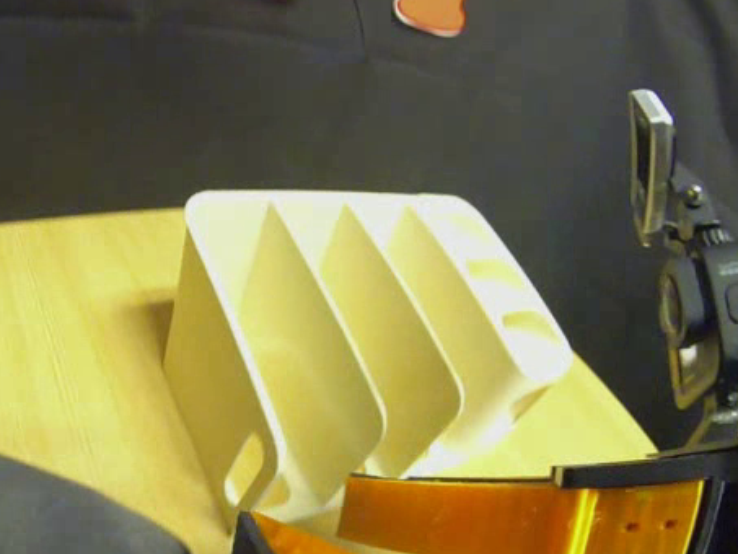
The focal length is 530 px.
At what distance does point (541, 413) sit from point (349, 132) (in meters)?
0.512

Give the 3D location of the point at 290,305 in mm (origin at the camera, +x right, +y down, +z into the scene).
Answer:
(-64, 26, 423)

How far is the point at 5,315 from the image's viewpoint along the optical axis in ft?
1.366

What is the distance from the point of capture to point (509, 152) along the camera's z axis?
3.547 feet

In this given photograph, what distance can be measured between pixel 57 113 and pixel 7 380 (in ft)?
1.110

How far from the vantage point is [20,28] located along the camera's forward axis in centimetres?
37.3

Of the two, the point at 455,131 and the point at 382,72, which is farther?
the point at 455,131

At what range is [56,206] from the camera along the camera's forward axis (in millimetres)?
562

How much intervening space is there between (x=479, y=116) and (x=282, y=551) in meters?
0.935

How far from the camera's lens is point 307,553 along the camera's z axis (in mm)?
120

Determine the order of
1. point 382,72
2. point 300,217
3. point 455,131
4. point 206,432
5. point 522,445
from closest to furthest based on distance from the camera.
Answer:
point 206,432 < point 300,217 < point 522,445 < point 382,72 < point 455,131

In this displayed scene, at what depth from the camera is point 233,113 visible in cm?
62.5

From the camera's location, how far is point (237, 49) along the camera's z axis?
21.73 inches

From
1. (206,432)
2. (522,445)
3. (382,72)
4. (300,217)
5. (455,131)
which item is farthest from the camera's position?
(455,131)

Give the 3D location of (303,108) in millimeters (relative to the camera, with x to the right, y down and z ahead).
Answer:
(-70, -259, 687)

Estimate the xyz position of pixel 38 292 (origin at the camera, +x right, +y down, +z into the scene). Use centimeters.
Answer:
(-34.0, 1.5, 46.0)

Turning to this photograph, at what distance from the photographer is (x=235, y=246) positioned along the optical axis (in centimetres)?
44.7

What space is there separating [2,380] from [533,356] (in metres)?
0.492

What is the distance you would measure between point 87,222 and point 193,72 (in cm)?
26.0

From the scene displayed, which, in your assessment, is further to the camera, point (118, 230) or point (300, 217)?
point (118, 230)

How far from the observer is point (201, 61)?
535 mm

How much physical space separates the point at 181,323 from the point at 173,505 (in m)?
0.172

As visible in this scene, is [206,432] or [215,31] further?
[215,31]
